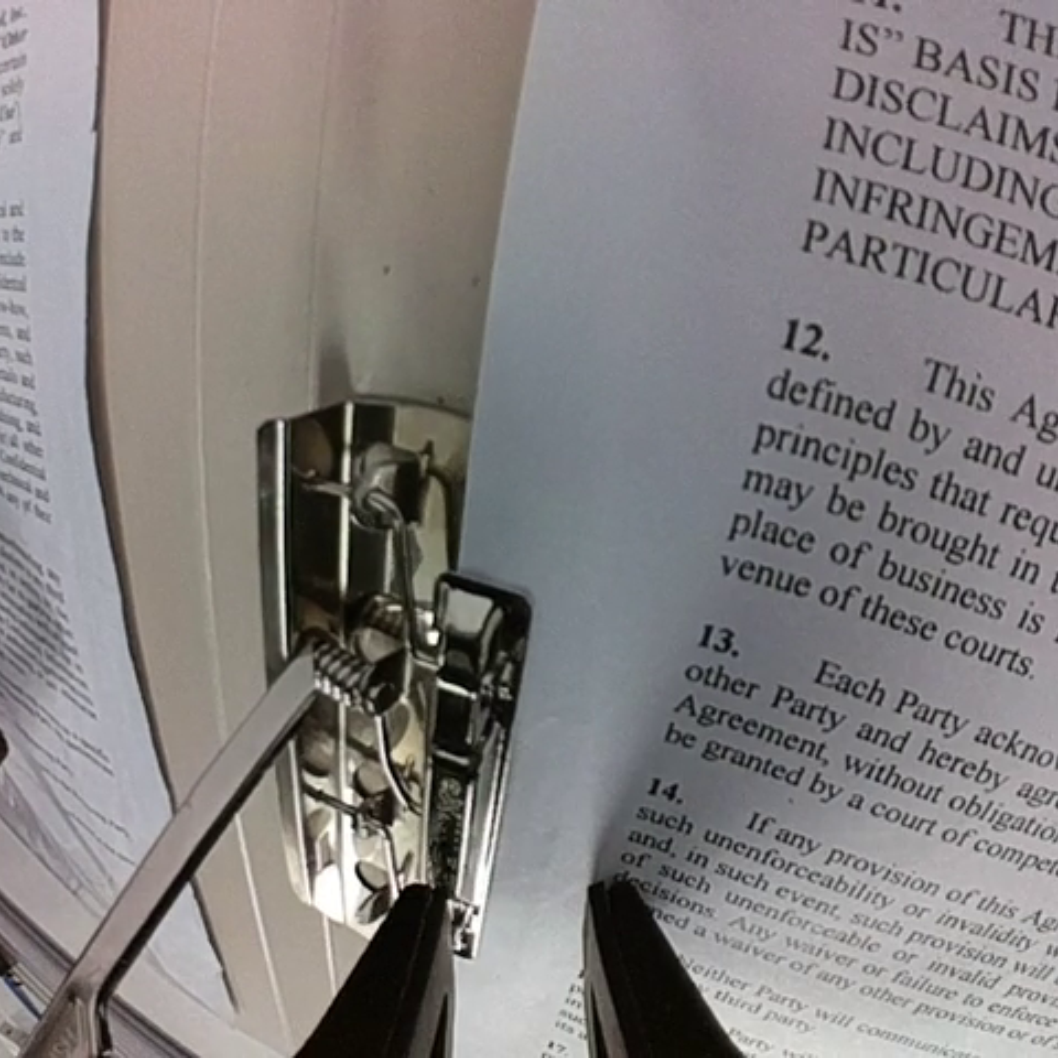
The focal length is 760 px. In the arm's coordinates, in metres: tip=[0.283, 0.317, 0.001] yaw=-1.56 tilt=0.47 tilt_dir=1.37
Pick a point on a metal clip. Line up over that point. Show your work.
Metal clip: at (393, 772)
Going straight down, the gripper lands at: (537, 892)
Offset right in the picture ≈ -0.019 m
Offset up in the picture ≈ 0.019 m
Picture right, in the arm's axes = (cos(yaw), sin(yaw)) = (cos(-1.56), sin(-1.56)) = (0.011, -1.000)
Picture up, in the arm's axes = (-sin(yaw), cos(yaw)) = (1.000, 0.011)
Move = offset right × picture right + offset up × picture up = -0.019 × (0.011, -1.000) + 0.019 × (1.000, 0.011) = (0.019, 0.019) m
New position = tip + move = (0.283, 0.317) + (0.019, 0.019) = (0.302, 0.336) m
Distance to move = √(0.019² + 0.019²) = 0.027 m
Lined up already (within 0.02 m)? 0.027 ≥ 0.02, so no
